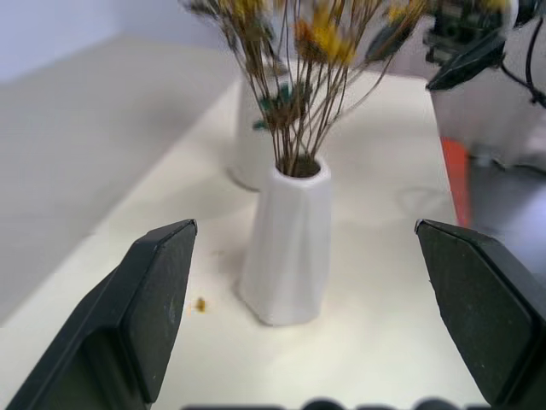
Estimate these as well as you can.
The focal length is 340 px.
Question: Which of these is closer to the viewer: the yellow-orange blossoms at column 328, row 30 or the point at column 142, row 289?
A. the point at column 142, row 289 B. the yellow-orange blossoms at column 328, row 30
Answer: A

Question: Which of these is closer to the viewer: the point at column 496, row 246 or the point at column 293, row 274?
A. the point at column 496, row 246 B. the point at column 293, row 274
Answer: A

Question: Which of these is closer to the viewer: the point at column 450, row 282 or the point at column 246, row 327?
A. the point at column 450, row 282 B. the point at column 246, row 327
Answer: A

